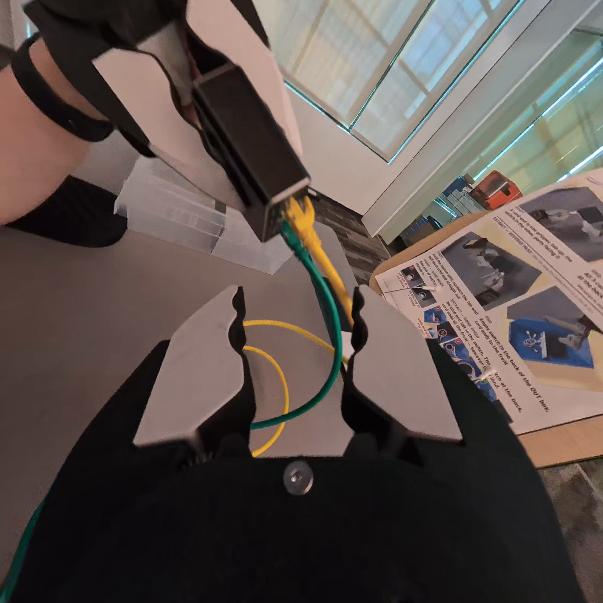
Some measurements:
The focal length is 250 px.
The surface at (213, 118) — depth?

The surface at (213, 118) sits about 0.4 feet away.

Tell me the distance between the camera and the yellow plug at pixel (301, 217).

I'd estimate 0.5 feet.

The surface at (564, 469) is how far from the camera?

7.9 feet.

Please report the distance between the lens and the surface at (420, 172).

Close to 10.0 feet.

When you look at this photo, can you tell me which of the two, the surface at (314, 95) or the surface at (355, 215), is positioned farther away from the camera that took it?

That would be the surface at (355, 215).

What's the z-distance of the surface at (384, 189) from the camera?

Estimated at 11.2 feet.

